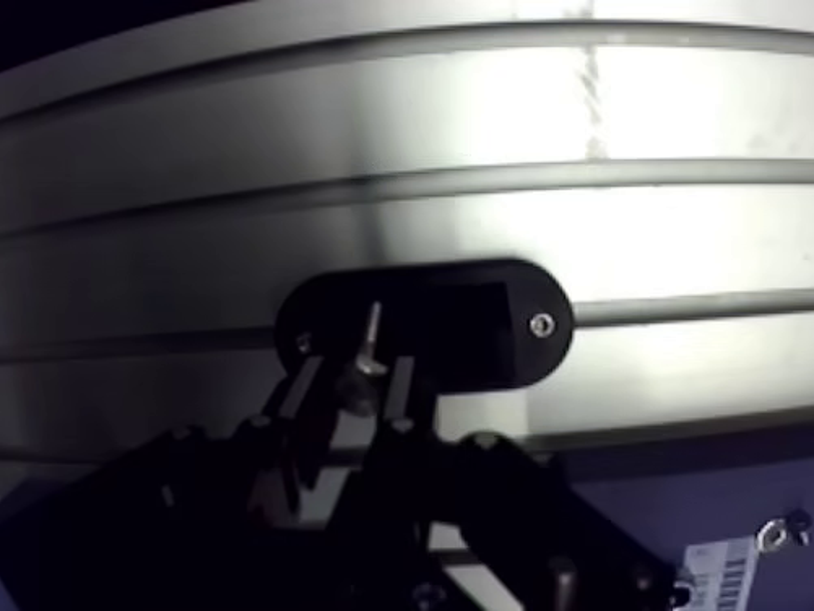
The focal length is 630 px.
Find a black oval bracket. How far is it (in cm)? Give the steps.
Position in the image: (475, 317)
Edge pixels: (275, 341), (573, 319)
Size in pixels = √((573 - 275)² + (341 - 319)²) = 299 px
Physical size ≈ 10.4 cm
Distance = focal length × physical size / size in pixels = 630 × 10.4 / 299 = 21.9 cm
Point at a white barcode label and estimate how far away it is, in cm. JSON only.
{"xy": [722, 563], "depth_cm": 24.1}
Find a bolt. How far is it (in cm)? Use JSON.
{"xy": [543, 325], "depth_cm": 21.0}
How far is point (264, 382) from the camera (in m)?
0.228
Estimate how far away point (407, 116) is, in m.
0.202
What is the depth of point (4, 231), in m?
0.210
